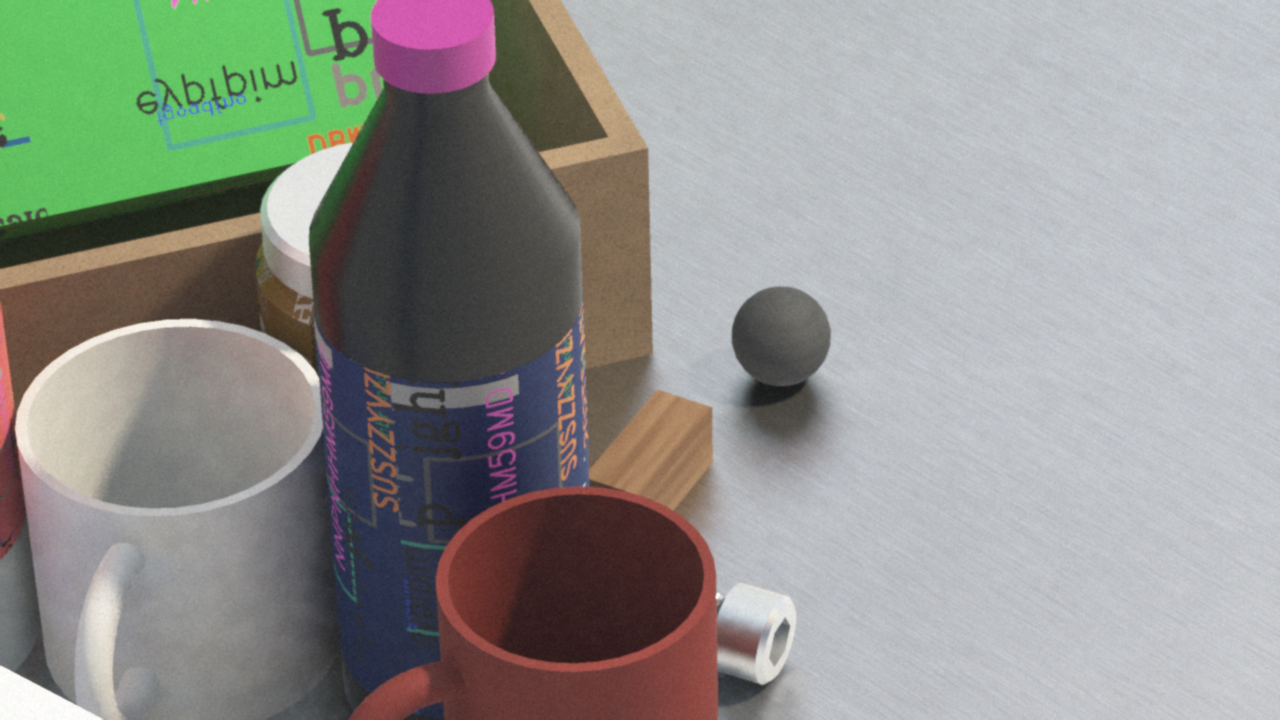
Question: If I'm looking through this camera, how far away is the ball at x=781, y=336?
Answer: 1.36 meters

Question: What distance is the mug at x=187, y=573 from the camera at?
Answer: 1.23 meters

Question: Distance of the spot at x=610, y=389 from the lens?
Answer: 1.38 meters

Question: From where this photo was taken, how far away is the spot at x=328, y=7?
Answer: 1.38 meters

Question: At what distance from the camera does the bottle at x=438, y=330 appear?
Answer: 1.16 meters

